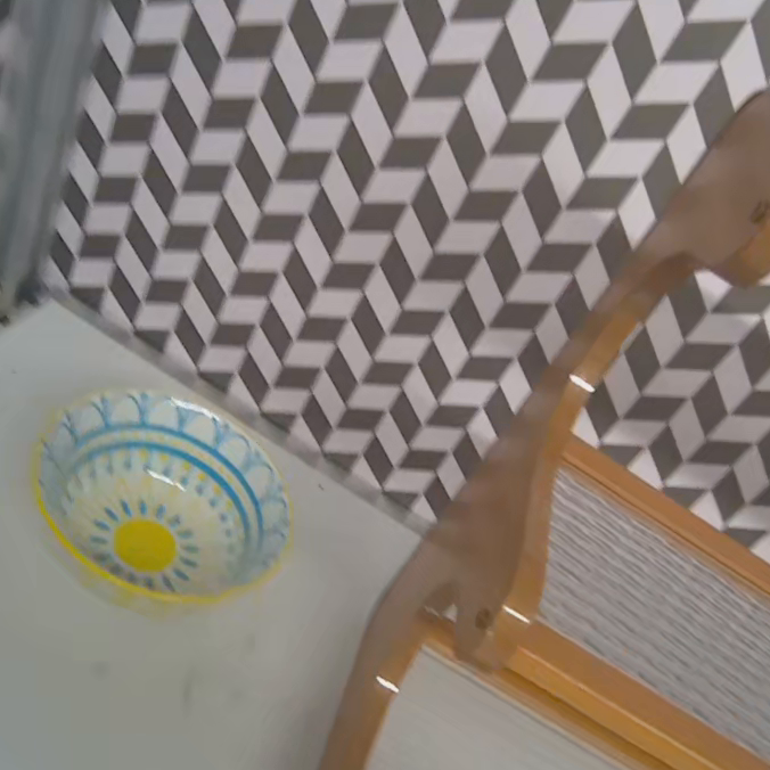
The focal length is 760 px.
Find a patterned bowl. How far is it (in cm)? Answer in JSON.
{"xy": [163, 500], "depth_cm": 40.6}
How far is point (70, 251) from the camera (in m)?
0.51
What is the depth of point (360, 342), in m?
0.50
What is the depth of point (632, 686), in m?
0.26
